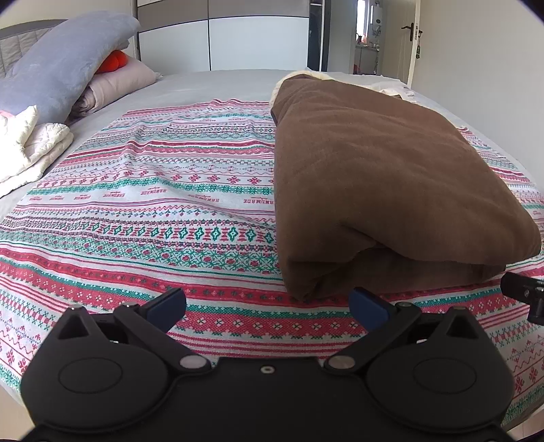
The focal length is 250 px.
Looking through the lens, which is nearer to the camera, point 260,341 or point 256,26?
point 260,341

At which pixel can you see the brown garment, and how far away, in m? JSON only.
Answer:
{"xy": [384, 184], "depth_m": 0.178}

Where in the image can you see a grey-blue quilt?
(58, 68)

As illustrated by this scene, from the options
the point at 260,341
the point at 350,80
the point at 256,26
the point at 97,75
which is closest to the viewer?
the point at 260,341

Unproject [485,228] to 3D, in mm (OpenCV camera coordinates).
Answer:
(192, -3, 163)

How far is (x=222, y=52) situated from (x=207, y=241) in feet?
7.58

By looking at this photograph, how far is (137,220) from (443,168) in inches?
14.23

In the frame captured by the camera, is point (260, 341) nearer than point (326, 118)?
Yes

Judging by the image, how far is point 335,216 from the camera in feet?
0.55

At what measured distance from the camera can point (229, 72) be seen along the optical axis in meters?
1.23

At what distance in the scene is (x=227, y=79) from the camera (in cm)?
103.5

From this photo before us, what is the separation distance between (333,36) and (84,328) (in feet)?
14.29

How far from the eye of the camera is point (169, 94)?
2.784 feet

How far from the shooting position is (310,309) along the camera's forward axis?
0.20m

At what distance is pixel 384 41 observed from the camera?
2.00 m

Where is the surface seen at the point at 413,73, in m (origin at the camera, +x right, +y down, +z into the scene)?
(1.334, -1.448, 1.693)

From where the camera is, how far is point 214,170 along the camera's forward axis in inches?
14.67

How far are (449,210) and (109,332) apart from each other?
0.24 meters

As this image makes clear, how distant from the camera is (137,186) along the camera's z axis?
0.33 meters
